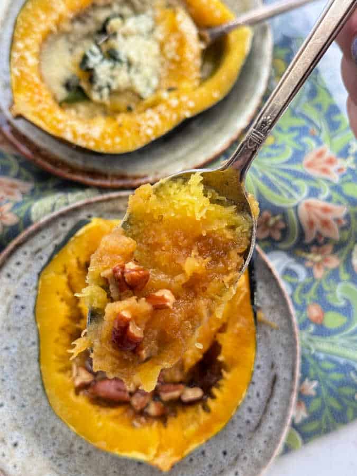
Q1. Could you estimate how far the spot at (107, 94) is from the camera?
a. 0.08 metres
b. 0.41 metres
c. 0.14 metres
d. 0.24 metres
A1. b

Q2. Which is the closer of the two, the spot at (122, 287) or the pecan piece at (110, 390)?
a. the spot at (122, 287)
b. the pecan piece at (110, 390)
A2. a

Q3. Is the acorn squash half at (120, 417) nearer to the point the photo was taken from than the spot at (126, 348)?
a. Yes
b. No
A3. b

